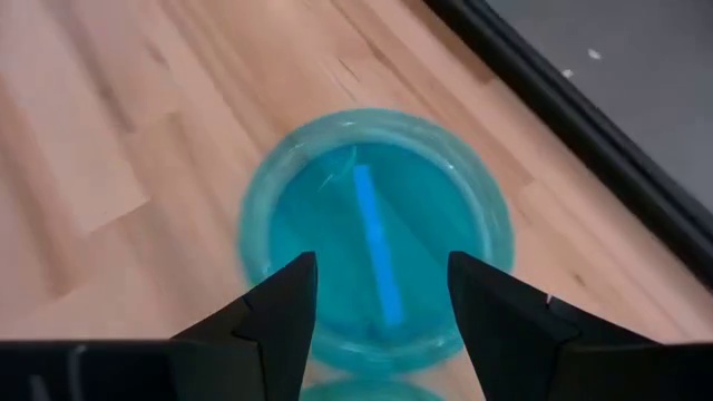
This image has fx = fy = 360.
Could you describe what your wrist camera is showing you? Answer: I see a round teal dish with a thin blue strip lying in it, on a light wooden surface. Part of another teal object shows at the bottom edge, between my black gripper fingers. A black edge and a grey area are in the upper right corner.
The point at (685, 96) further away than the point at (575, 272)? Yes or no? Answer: Yes.
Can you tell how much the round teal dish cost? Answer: No, its price isn't visible.
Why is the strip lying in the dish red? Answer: It isn't red; it's blue.
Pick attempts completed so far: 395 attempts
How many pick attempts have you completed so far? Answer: I have completed 395 pick attempts so far.
